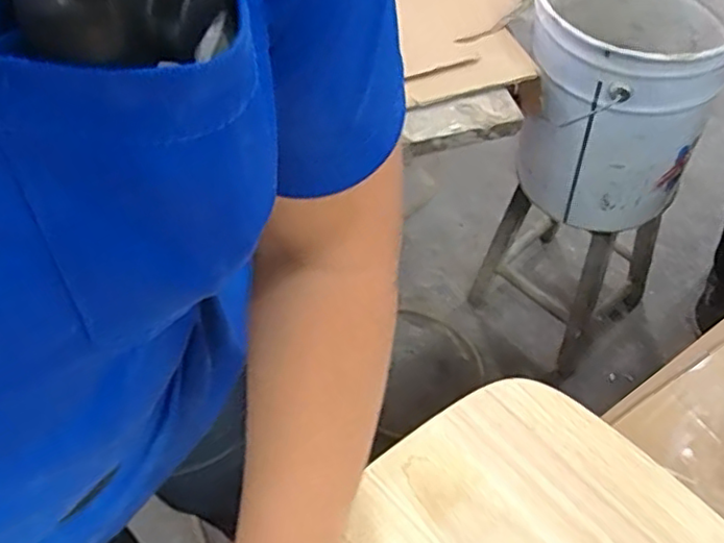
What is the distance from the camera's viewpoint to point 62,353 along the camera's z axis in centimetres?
21.3

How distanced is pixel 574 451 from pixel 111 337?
0.380m

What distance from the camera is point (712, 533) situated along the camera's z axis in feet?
1.457

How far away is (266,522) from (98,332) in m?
0.204

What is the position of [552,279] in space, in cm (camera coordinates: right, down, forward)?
(45.6, 1.9, 154.9)

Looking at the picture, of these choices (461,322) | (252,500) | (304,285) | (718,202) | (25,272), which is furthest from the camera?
(718,202)

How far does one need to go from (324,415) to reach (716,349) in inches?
16.15

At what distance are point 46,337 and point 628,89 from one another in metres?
0.781

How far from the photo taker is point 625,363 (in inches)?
55.37

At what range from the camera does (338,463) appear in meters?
0.361

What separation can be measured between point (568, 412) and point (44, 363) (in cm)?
40.3

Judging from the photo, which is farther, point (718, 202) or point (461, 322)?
point (718, 202)

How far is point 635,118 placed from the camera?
0.852 metres

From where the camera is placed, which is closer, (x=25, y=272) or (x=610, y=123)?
(x=25, y=272)

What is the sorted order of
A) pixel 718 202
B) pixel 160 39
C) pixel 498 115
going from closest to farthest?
pixel 160 39
pixel 498 115
pixel 718 202

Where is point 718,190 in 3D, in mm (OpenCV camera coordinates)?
(947, -217, 1680)

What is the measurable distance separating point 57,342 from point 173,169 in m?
0.070

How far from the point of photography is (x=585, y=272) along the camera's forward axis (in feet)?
3.903

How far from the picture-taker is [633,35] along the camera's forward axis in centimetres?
104.4

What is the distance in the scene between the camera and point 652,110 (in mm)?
842

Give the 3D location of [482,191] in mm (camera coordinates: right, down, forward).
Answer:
(312, -206, 1688)

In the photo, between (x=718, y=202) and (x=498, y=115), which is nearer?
(x=498, y=115)

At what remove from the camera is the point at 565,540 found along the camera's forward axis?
454 mm
